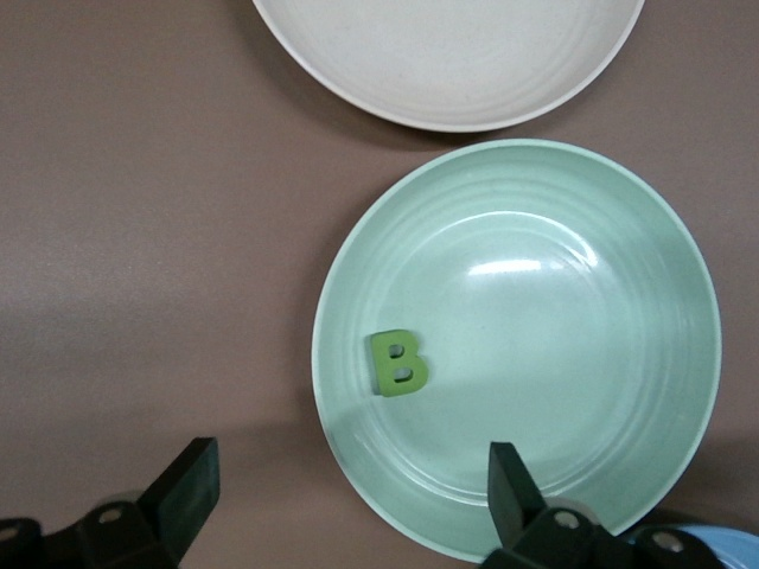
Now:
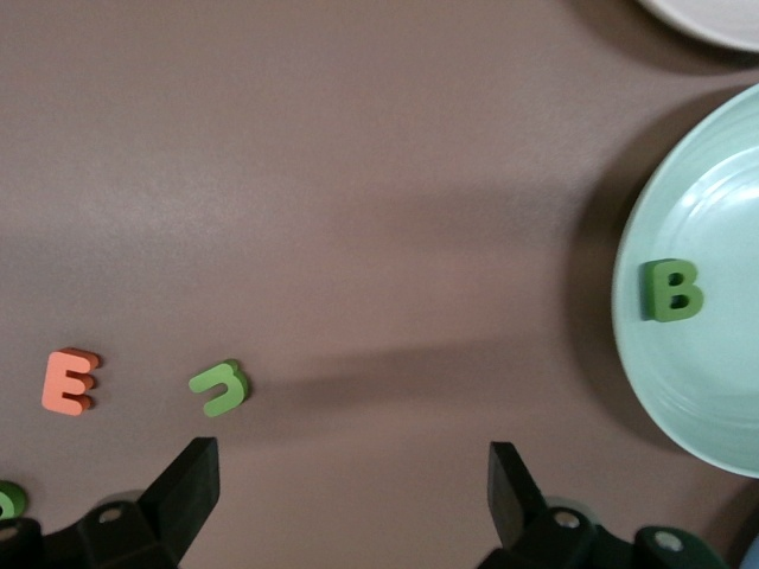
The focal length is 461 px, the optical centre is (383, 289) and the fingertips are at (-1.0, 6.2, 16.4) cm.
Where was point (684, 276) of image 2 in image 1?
[405, 348]
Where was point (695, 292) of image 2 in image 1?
[418, 363]
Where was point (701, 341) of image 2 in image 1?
[439, 415]
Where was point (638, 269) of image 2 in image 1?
[364, 341]
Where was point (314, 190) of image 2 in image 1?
out of view
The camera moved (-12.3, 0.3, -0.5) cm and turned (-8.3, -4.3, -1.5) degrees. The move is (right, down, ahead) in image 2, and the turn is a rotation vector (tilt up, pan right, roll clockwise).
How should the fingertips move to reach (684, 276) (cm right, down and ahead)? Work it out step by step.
In image 1: (405, 348)
Lens distortion: small
Without the rotation = (405, 348) rotated by (8.3, 4.3, 1.5) degrees = (439, 282)
Disparity in x = 439 - 684 = -245 px
Pixels from centre = 439 - 383 = 56 px
Depth = (focal length * move right - pixels from centre * move ahead) / disparity = (461 * (-12.3) - 56 * (-0.5)) / (-245) = (-5670.3 - (-28)) / (-245) = -5642.3 / (-245) = 23.0 cm
Right of the camera ≈ 15.2 cm
Down from the camera ≈ -0.7 cm
From the fingertips = (right, down, depth) - fingertips = (15.2, -0.7, 23.0) - (-1.0, 6.2, 16.4) = (16.2, -6.9, 6.6) cm
Between the fingers? no
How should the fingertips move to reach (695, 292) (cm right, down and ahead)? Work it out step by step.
In image 1: (418, 363)
Lens distortion: small
Without the rotation = (418, 363) rotated by (8.3, 4.3, 1.5) degrees = (451, 297)
Disparity in x = 451 - 695 = -244 px
Pixels from centre = 451 - 383 = 68 px
Depth = (focal length * move right - pixels from centre * move ahead) / disparity = (461 * (-12.3) - 68 * (-0.5)) / (-244) = (-5670.3 - (-34)) / (-244) = -5636.3 / (-244) = 23.1 cm
Right of the camera ≈ 15.8 cm
Down from the camera ≈ 0.1 cm
From the fingertips = (right, down, depth) - fingertips = (15.8, 0.1, 23.1) - (-1.0, 6.2, 16.4) = (16.8, -6.1, 6.7) cm
Between the fingers? no
